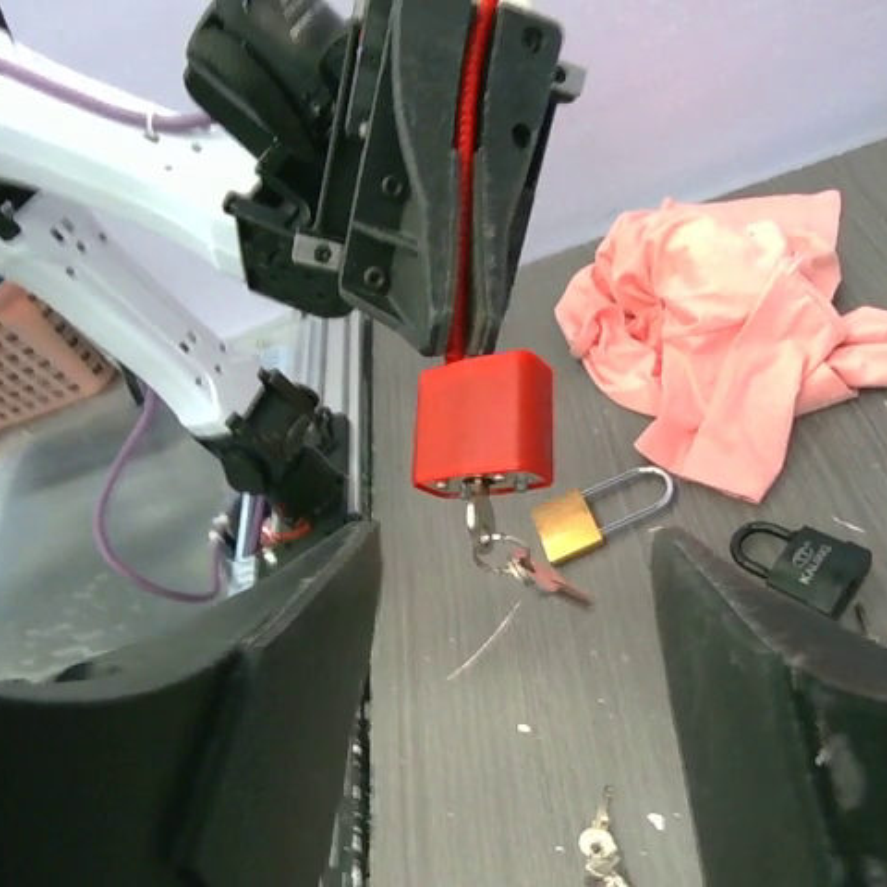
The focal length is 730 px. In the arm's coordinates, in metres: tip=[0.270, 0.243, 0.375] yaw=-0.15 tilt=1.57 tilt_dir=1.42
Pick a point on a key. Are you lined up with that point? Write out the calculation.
Key: at (483, 516)
Spot straight below the gripper: (689, 869)
Gap right in the image ≈ -0.014 m
Gap up in the image ≈ 0.021 m
Image right, in the arm's axes = (cos(yaw), sin(yaw)) = (cos(-0.15), sin(-0.15)) = (0.989, -0.149)
Image up, in the arm's axes = (-sin(yaw), cos(yaw)) = (0.149, 0.989)
Move = gap right · image right + gap up · image up = -0.014 · (0.989, -0.149) + 0.021 · (0.149, 0.989) = (-0.011, 0.023) m
Target = tip + move = (0.270, 0.243) + (-0.011, 0.023) = (0.259, 0.266) m
Distance to move = √((-0.011)² + 0.023²) = 0.025 m
Lined up (within 0.02 m)? 0.025 ≥ 0.02, so no
